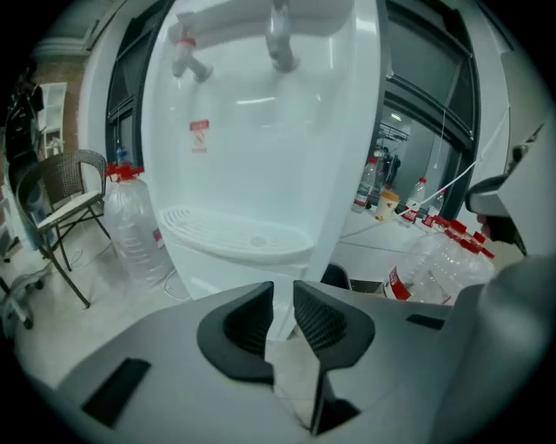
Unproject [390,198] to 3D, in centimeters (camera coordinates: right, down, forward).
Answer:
(43.8, -9.0, 42.4)

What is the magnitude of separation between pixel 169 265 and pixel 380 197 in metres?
1.041

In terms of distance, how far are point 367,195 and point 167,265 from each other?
3.264 feet

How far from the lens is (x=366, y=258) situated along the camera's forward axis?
0.516 meters

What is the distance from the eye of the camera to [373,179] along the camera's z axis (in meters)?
0.449

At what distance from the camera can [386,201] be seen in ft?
1.404

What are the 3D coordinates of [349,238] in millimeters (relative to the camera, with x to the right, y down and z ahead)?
(281, 70, 488)

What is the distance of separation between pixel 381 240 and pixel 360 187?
9.76 inches

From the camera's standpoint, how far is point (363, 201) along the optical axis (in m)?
0.481

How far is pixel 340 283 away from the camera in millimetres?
432

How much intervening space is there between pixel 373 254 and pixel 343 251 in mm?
156

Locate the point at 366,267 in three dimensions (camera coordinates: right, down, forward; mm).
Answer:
(408, 222, 534)

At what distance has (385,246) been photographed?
1.593 ft

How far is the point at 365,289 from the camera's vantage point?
58.6cm

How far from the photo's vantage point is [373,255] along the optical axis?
50.6 centimetres

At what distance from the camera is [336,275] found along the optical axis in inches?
17.21

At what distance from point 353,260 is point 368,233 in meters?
0.139
